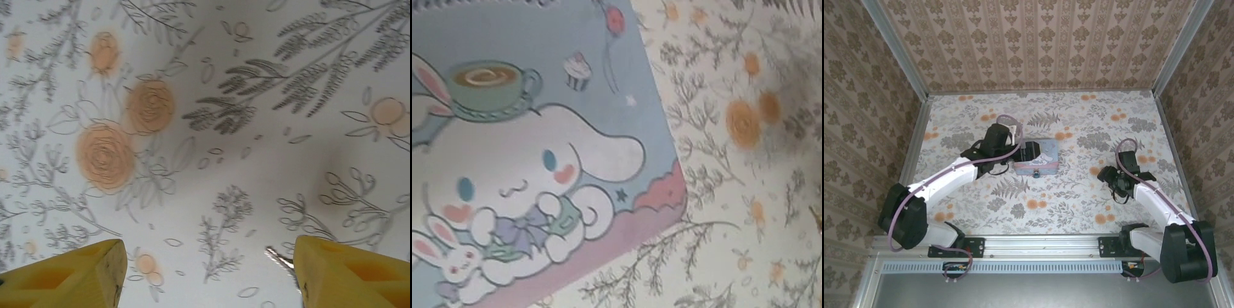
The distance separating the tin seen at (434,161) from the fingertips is 8.2 cm.
